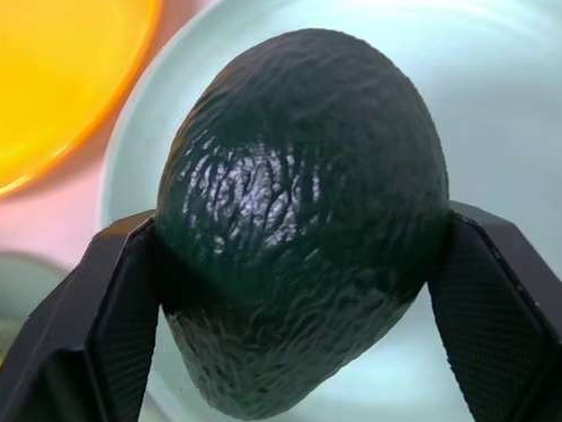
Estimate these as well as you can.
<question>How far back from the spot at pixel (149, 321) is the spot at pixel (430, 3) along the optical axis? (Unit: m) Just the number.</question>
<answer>0.094</answer>
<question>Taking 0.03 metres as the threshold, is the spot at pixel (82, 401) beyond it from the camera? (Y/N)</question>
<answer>Y</answer>
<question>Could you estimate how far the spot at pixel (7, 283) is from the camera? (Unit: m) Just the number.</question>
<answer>0.182</answer>
